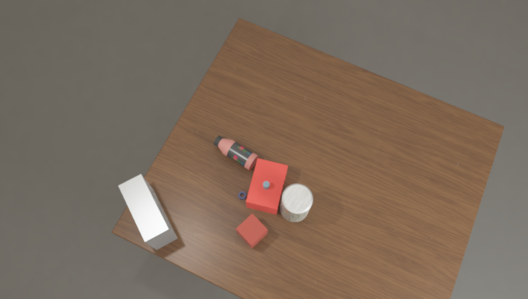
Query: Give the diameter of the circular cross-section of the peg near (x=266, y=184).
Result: 16 millimeters.
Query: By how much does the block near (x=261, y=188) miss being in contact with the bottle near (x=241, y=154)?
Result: 8 millimeters.
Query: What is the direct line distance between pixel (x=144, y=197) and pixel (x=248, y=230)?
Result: 260 millimeters.
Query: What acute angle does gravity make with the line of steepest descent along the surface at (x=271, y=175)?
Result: 90 deg.
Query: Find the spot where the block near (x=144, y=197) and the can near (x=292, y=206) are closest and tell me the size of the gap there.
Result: 271 millimeters.
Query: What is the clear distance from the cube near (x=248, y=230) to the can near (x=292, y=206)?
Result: 59 millimeters.
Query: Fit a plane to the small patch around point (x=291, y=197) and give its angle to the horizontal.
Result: 0 deg.
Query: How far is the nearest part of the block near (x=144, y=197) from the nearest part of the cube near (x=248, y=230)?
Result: 150 millimeters.
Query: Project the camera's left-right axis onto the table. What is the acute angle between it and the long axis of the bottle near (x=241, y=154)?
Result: 33 deg.
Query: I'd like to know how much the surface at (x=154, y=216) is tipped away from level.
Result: 0 deg.
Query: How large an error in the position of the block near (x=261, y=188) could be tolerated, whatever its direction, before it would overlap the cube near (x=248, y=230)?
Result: 24 millimeters.
